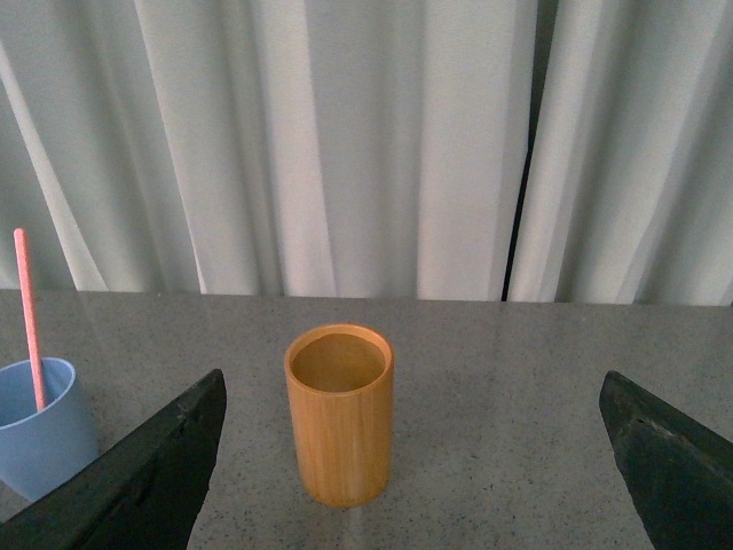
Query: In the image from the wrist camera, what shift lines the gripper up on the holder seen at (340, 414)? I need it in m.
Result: Left: 0.026 m; down: 0.162 m
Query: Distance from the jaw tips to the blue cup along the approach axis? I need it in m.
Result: 0.153 m
